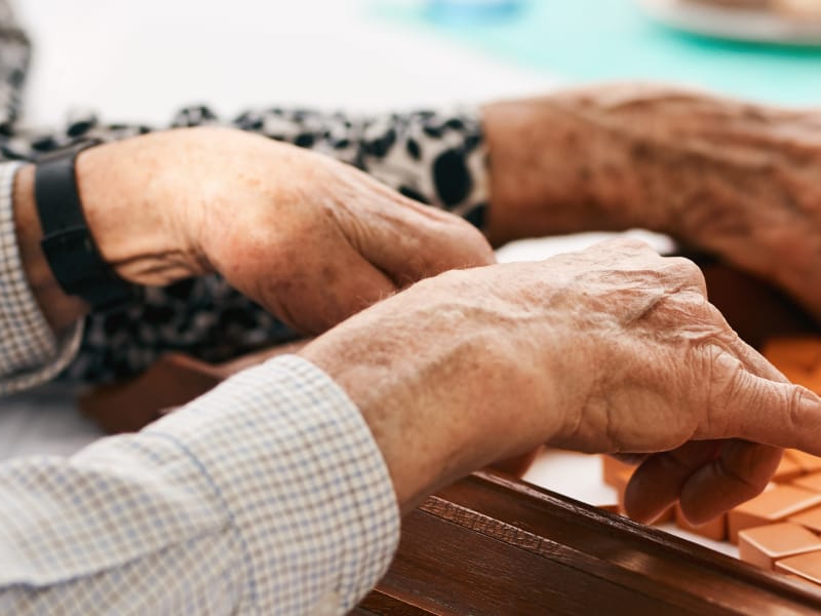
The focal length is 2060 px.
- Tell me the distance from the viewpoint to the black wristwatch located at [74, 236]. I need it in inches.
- 25.5 inches.
